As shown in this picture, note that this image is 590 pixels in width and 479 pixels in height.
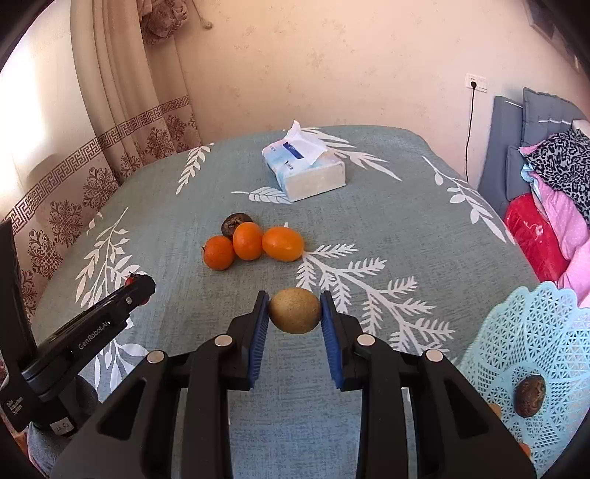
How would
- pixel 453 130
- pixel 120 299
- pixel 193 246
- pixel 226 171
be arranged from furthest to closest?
1. pixel 453 130
2. pixel 226 171
3. pixel 193 246
4. pixel 120 299

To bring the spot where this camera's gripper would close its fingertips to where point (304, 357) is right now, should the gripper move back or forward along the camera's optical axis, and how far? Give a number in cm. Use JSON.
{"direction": "forward", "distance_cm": 4.3}

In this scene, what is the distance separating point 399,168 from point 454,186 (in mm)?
104

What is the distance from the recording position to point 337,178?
12.51 inches

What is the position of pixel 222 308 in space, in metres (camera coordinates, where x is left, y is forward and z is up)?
(0.071, 0.217, -0.068)

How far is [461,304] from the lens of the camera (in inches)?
6.84

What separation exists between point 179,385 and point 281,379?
0.117 m

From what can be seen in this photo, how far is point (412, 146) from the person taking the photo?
39.5 cm

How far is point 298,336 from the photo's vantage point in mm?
186

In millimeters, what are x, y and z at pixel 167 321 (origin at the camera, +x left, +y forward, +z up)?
(136, 210, -87)

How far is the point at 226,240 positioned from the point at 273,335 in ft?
0.384

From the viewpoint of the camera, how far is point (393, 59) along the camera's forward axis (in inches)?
28.95

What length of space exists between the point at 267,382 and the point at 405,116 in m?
1.240

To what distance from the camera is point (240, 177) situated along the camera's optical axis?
39.9cm

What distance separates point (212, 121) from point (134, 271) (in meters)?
0.970

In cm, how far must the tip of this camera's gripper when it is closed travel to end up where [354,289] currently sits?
10.1

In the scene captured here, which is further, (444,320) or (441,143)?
(441,143)

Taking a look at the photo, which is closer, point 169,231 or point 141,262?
point 141,262

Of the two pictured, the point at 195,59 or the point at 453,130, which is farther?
the point at 453,130

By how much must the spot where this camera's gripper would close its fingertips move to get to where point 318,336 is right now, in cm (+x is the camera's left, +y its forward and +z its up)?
(-2.1, 5.4, -4.5)

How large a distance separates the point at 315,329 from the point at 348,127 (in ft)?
1.455

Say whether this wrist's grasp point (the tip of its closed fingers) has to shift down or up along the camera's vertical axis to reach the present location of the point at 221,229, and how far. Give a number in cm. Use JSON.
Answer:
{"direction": "up", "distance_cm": 5.3}

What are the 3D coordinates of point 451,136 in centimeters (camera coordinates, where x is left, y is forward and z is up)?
(-91.5, 96.3, 60.9)

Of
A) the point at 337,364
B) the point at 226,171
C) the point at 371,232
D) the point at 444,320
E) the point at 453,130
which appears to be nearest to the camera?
the point at 337,364

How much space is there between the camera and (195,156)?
0.467 m

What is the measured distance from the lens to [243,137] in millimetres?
476

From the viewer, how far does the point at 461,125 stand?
0.904 metres
